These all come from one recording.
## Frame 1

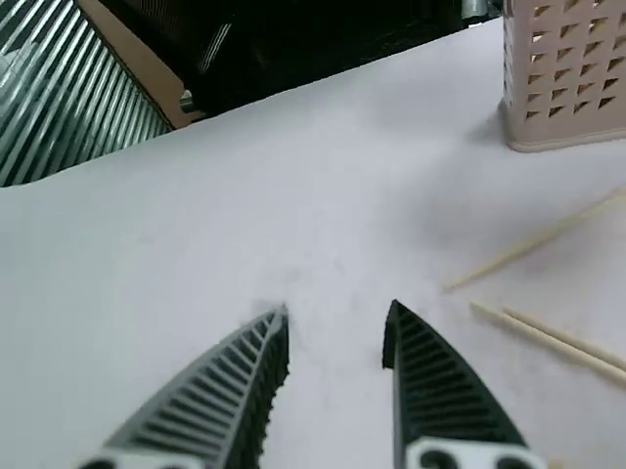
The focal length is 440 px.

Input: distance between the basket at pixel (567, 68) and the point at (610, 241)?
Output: 4.2in
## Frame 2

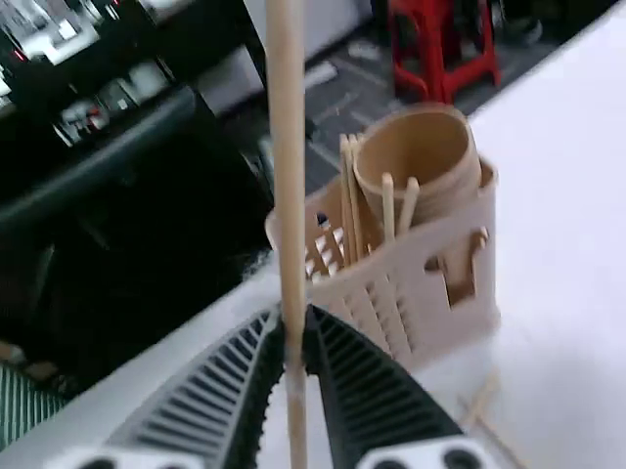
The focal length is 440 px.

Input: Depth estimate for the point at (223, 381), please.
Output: 4.0in
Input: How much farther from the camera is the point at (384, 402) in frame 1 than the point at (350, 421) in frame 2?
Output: 6.0in
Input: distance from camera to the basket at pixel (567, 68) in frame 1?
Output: 10.5in
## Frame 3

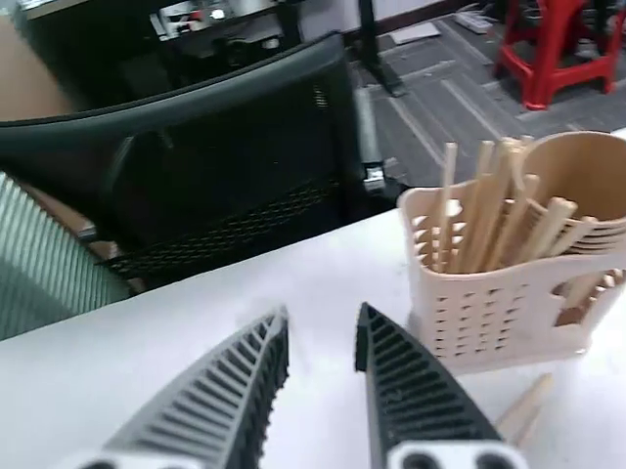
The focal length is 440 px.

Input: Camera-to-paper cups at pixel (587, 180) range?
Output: 10.8in
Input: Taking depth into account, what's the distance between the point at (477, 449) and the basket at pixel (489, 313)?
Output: 9.4in
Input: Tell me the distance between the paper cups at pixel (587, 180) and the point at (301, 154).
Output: 13.1in
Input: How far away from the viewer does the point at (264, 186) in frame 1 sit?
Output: 14.2in
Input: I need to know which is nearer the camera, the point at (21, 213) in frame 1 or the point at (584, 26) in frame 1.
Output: The point at (584, 26) in frame 1
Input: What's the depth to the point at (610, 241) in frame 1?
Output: 10.1in
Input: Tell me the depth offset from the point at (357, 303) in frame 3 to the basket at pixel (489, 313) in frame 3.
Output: -4.6in
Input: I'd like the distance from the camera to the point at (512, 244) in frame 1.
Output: 10.7in
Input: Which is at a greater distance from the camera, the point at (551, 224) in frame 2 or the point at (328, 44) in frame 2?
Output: The point at (328, 44) in frame 2
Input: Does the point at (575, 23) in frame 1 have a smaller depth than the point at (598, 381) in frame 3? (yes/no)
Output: Yes
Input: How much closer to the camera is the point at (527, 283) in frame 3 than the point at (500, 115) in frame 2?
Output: 7.3in
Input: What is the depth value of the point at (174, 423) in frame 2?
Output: 3.5in
